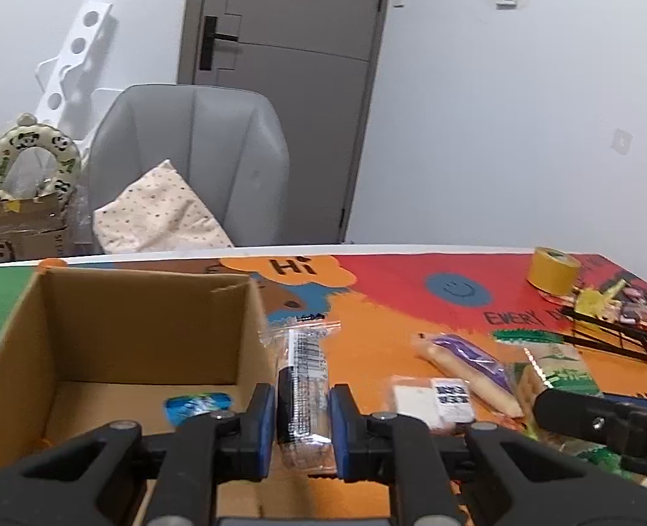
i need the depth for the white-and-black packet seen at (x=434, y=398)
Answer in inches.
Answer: The white-and-black packet seen at (x=434, y=398) sits about 13.5 in away.
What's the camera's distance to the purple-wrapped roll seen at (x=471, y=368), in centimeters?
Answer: Roughly 39.5 cm.
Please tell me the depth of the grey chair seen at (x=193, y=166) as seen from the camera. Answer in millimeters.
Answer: That's 1077 mm.
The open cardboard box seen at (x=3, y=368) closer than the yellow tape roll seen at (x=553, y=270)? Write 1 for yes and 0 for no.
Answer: 1
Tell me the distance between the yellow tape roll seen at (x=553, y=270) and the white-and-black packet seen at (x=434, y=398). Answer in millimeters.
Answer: 397 mm or so.
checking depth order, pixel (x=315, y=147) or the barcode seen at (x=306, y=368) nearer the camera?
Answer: It's the barcode seen at (x=306, y=368).
